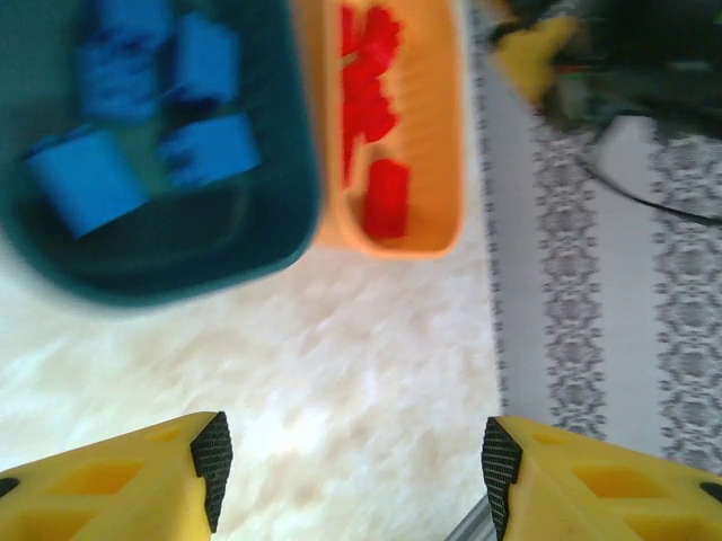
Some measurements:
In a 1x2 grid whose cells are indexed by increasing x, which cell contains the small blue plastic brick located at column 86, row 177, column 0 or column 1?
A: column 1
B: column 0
B

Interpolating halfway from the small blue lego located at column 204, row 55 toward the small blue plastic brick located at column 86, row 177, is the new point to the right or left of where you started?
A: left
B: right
A

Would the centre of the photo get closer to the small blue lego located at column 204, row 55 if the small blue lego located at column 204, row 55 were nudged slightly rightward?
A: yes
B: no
A

